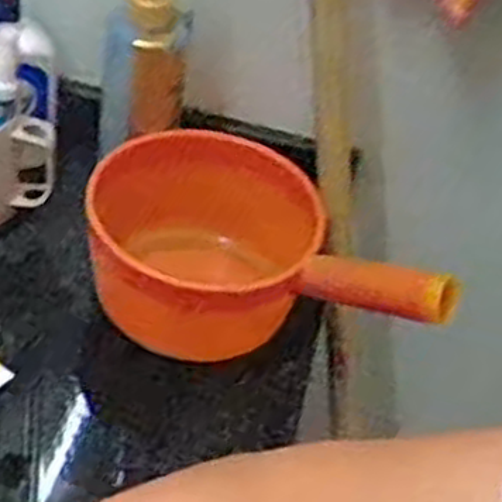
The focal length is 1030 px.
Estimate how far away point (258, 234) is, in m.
0.707
